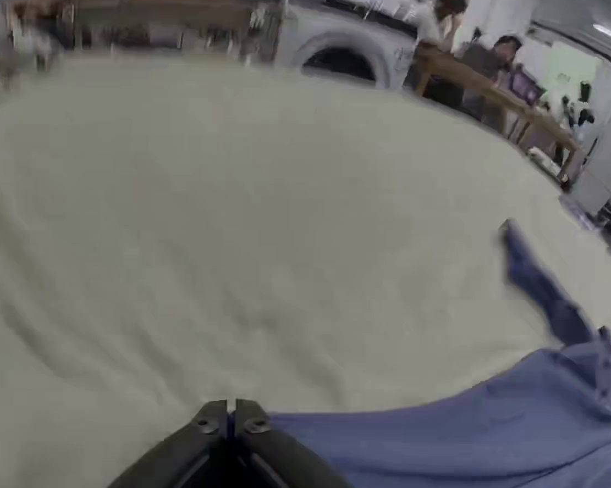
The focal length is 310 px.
**Question:** The spot at <194, 127> or the spot at <95, 421>: which one is farther away from the camera?
A. the spot at <95, 421>
B. the spot at <194, 127>
**Answer:** B.

**Question:** Camera-to-spot at <500, 277> range?
A. 897 millimeters
B. 324 millimeters
C. 539 millimeters
**Answer:** B.

**Question:** Would you say the spot at <163, 283> lies more than 100 millimeters from where the camera is?
A. Yes
B. No
**Answer:** A.

**Question:** camera to the spot at <152, 272> longer than camera to the spot at <494, 358>?
A. Yes
B. No
**Answer:** B.

